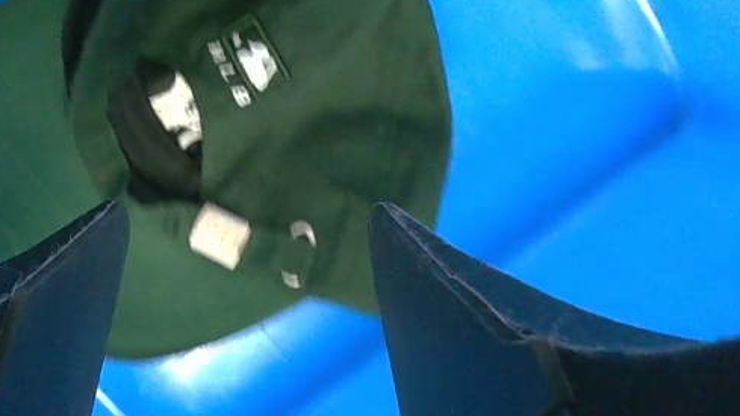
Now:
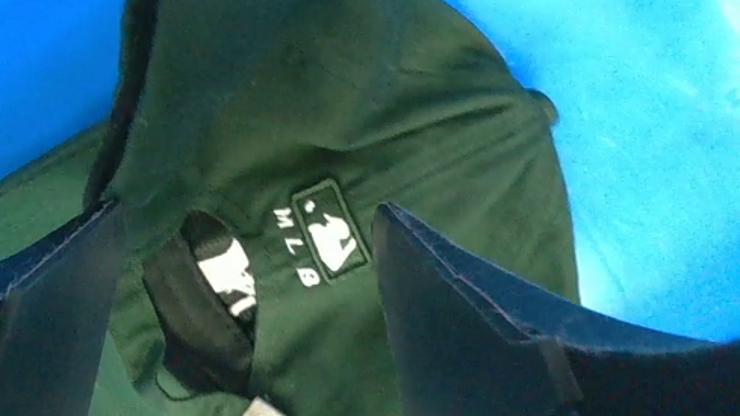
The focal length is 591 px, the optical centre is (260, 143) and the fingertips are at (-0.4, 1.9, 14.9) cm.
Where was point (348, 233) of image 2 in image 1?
[269, 56]
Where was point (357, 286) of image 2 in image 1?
[281, 104]
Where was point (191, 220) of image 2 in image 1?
[143, 62]
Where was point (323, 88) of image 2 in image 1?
out of view
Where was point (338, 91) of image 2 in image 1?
out of view
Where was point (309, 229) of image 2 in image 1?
[239, 59]
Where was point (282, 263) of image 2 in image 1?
[219, 91]
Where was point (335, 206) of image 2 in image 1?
[255, 33]
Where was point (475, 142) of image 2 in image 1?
out of view
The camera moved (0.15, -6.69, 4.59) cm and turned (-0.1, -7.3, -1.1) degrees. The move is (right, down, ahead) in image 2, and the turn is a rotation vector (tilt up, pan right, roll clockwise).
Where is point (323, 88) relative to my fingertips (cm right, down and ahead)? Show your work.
In image 1: out of view, so can't triangulate
Estimated depth ≈ 17.7 cm
Right of the camera = (x - centre x) * depth / focal length = (323 - 260) * 17.7 / 591 = 1.9 cm
Down from the camera = (y - centre y) * depth / focal length = (88 - 143) * 17.7 / 591 = -1.6 cm
From the fingertips = (right, down, depth) - fingertips = (1.9, -1.6, 17.7) - (-0.4, 1.9, 14.9) = (2.3, -3.5, 2.8) cm
Between the fingers? no
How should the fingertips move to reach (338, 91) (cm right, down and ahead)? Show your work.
In image 1: out of view, so can't triangulate
Estimated depth ≈ 17.7 cm
Right of the camera = (x - centre x) * depth / focal length = (338 - 260) * 17.7 / 591 = 2.3 cm
Down from the camera = (y - centre y) * depth / focal length = (91 - 143) * 17.7 / 591 = -1.6 cm
From the fingertips = (right, down, depth) - fingertips = (2.3, -1.6, 17.7) - (-0.4, 1.9, 14.9) = (2.7, -3.5, 2.8) cm
Between the fingers? no
